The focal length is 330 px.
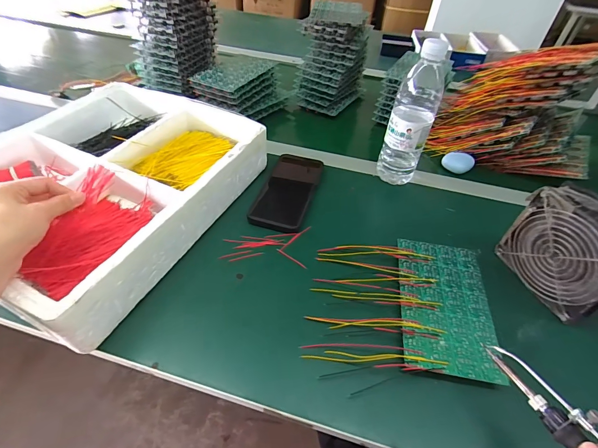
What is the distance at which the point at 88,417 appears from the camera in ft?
3.050

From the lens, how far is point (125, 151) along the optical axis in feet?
1.546

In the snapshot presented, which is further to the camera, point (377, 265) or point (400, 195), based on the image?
point (400, 195)

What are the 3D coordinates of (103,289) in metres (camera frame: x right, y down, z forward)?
(-0.192, 0.065, 0.320)

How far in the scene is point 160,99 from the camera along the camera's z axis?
58.3 centimetres

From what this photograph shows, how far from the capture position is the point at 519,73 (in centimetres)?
56.3

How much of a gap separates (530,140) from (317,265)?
1.525ft

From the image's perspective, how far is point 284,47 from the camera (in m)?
1.231

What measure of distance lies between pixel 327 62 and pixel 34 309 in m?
0.643

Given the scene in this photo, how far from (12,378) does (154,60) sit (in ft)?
3.355

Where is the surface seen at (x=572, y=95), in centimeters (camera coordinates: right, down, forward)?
(50.6, -23.8, 60.6)

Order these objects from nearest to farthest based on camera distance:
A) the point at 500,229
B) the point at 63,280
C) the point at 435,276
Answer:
the point at 63,280, the point at 435,276, the point at 500,229

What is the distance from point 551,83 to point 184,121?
2.075ft

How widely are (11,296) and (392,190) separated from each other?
0.514 m

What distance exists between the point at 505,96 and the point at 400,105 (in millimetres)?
233

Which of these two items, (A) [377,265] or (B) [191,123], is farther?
(B) [191,123]

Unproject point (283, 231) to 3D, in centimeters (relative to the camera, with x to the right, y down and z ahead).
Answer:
(-2.2, 1.1, 46.8)

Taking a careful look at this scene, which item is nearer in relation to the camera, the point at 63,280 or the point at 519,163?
the point at 63,280

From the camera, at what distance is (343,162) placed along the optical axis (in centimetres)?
57.5

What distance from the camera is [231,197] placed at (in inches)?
19.49

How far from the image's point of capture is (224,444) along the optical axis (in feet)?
3.036

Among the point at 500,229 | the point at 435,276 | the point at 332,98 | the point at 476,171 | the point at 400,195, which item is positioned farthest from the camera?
the point at 332,98

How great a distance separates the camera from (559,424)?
0.261 metres
